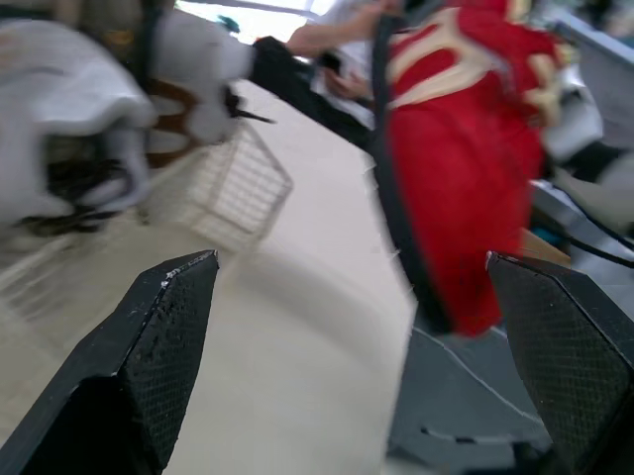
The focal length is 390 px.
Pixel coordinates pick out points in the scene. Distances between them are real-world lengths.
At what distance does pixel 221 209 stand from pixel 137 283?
399 millimetres

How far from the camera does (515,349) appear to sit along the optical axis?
0.087m

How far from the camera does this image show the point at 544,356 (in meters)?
0.076

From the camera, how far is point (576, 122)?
0.315 meters

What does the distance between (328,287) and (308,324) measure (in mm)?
65

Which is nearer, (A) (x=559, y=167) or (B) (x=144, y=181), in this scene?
(B) (x=144, y=181)

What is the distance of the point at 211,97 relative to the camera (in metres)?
0.252

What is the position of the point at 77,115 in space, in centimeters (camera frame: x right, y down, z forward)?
(-9.6, -4.8, 15.3)

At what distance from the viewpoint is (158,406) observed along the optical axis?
0.212ft

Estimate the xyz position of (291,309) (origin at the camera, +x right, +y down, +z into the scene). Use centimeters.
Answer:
(-2.9, 7.6, 40.6)

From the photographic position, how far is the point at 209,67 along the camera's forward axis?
241 millimetres

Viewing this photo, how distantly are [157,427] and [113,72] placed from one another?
15.8 cm

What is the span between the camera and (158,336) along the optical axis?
0.215ft

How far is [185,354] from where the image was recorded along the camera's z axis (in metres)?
0.077

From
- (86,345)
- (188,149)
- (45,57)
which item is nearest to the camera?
(86,345)

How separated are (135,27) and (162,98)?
0.043 meters

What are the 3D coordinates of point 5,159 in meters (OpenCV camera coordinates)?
(-0.123, -0.030, 0.151)

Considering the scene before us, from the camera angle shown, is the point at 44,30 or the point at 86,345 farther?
the point at 44,30

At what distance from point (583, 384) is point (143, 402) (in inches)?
2.84

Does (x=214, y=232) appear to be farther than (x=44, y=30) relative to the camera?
Yes

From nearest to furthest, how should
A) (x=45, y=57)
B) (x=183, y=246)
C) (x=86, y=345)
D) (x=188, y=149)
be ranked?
(x=86, y=345)
(x=45, y=57)
(x=188, y=149)
(x=183, y=246)

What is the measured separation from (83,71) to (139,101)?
2.3 centimetres

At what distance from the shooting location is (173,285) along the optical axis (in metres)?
0.072
